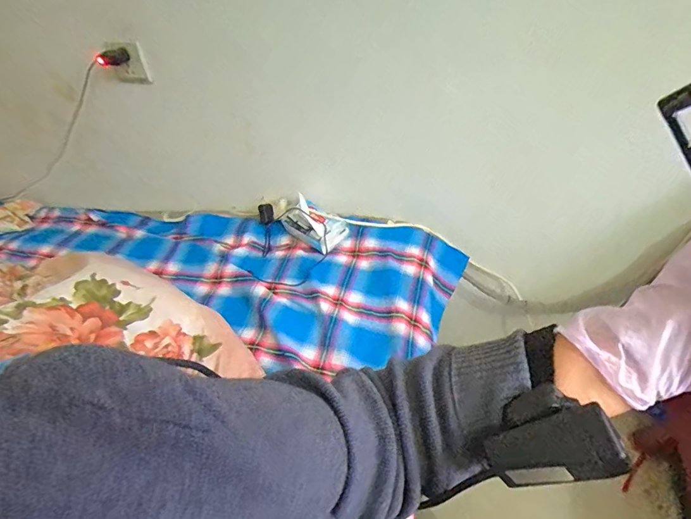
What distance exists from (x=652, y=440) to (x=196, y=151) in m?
1.453

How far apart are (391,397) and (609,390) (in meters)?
0.134

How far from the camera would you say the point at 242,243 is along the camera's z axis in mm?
1030

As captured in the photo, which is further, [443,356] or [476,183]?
[476,183]

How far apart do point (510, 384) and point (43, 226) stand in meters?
1.324

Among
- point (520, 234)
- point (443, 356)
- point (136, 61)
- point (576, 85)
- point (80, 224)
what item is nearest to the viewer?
point (443, 356)

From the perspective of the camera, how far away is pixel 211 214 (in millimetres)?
1109

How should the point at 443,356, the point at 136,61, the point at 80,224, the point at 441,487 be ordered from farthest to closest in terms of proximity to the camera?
the point at 80,224, the point at 136,61, the point at 443,356, the point at 441,487

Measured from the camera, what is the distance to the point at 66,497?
140 millimetres

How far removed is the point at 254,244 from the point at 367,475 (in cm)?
82.1

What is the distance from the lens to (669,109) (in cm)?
25.5

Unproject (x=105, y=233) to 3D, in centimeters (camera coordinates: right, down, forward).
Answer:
(-63.2, -6.8, 110.3)

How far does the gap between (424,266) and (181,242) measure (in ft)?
1.955

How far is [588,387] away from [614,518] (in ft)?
3.475

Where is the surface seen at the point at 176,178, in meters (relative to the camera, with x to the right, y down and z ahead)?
(-0.501, -0.239, 1.239)

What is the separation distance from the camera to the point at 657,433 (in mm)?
1101

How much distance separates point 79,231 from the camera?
1.141m

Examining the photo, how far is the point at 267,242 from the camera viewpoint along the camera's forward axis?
1026 millimetres

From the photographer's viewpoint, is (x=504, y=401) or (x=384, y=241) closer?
(x=504, y=401)

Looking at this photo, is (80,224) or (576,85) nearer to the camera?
(576,85)

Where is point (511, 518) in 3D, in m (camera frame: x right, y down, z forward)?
(0.420, 0.654, 1.057)

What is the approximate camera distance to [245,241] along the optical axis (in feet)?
3.394

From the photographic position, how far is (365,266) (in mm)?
936
